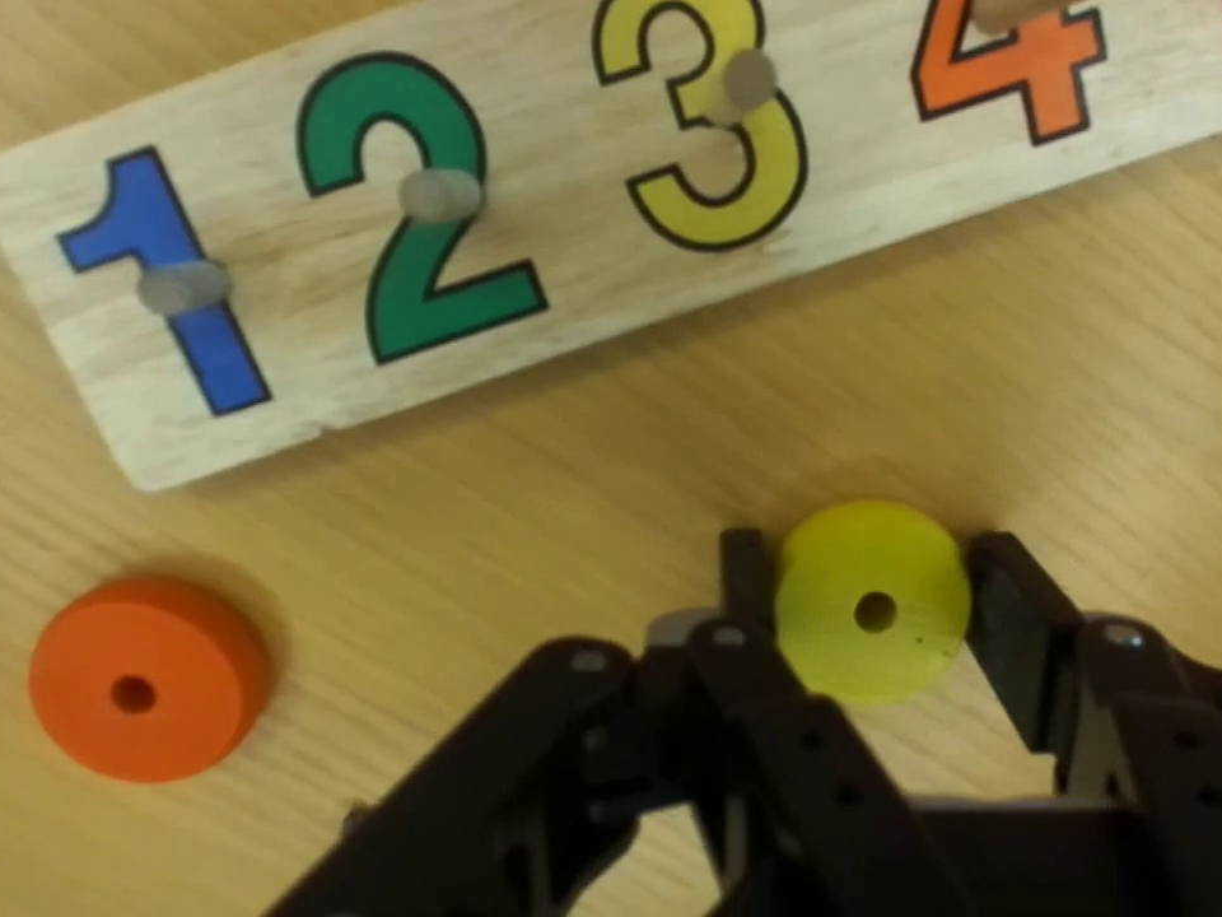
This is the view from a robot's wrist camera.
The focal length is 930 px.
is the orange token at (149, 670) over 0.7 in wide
yep
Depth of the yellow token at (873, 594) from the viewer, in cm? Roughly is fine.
16 cm
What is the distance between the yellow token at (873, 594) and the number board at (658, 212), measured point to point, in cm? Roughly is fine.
7 cm
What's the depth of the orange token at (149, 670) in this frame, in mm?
159 mm
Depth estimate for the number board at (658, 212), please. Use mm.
141 mm
